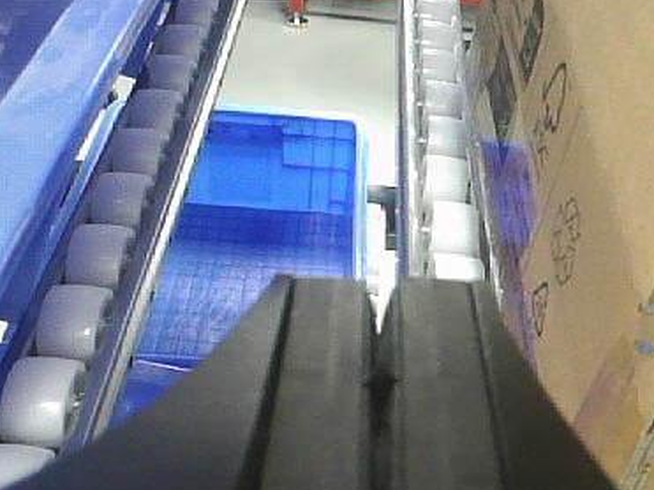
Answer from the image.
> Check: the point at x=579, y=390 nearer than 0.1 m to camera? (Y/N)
N
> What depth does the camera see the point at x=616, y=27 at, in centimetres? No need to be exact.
24 cm
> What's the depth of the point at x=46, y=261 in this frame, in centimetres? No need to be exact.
38 cm
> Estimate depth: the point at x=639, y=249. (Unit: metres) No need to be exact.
0.21 m
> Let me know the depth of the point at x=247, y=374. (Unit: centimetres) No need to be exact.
9 cm
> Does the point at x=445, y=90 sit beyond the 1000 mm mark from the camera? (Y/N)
N
